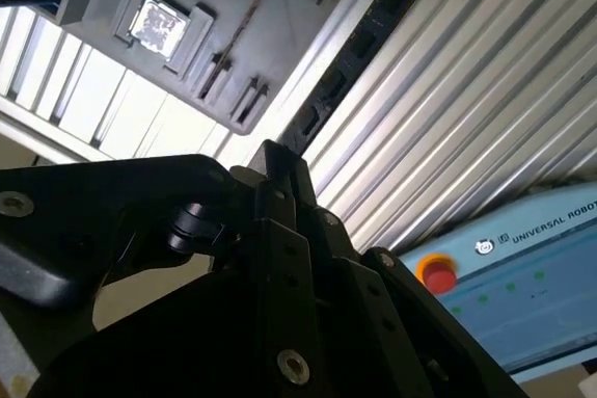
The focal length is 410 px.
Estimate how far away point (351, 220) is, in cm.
40.4
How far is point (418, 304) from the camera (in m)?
0.098
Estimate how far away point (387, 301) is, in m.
0.087
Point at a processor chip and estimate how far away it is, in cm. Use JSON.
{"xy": [158, 26], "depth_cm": 30.8}
